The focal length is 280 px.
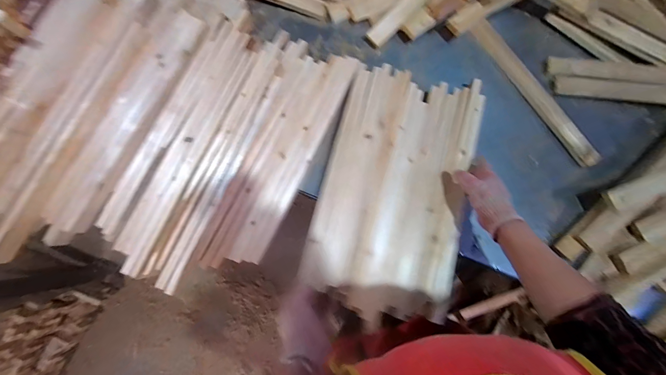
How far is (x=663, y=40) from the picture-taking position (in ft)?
2.40

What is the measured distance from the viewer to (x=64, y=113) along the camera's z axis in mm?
532

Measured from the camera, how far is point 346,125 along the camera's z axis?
63.1cm

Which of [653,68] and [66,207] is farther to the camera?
[653,68]

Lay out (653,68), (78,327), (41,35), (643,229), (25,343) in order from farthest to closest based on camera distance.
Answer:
(78,327) → (25,343) → (653,68) → (643,229) → (41,35)

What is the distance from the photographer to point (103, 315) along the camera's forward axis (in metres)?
1.26

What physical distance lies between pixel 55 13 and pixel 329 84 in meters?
0.53

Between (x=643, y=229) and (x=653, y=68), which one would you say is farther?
(x=653, y=68)

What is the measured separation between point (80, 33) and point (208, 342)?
125.1 centimetres

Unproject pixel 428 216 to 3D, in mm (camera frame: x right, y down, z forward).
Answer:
(201, 61, 597)

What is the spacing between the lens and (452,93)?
657 mm

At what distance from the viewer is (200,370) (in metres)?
1.28

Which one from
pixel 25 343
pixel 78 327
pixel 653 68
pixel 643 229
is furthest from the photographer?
pixel 78 327

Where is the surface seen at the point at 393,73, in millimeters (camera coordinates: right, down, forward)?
(139, -262, 658)

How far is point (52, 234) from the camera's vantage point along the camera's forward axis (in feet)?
1.72

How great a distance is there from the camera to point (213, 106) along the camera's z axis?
0.59 meters

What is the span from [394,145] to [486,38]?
1.323 feet

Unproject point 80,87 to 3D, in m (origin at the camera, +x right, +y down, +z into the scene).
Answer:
(-0.484, -0.191, 0.545)

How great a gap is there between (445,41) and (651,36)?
0.54 meters

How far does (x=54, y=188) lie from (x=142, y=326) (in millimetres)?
1037

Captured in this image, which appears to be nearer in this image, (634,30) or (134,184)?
(134,184)

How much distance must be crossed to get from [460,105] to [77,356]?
1813mm

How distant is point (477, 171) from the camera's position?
0.60 m
